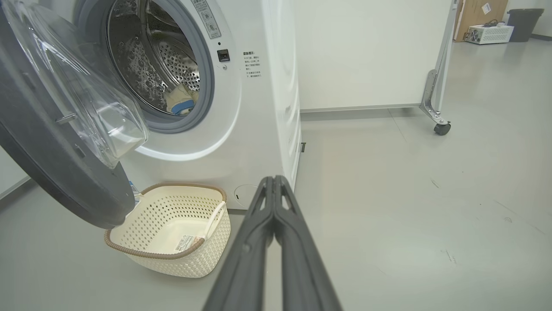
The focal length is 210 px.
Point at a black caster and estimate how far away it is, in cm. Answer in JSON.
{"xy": [441, 128], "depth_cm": 90.7}
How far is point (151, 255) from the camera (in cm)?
44.2
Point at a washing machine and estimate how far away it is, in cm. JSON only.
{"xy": [160, 77], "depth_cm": 67.4}
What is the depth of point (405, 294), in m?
0.447
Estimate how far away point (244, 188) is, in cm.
60.8
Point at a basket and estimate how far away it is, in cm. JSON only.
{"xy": [171, 236], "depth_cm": 65.1}
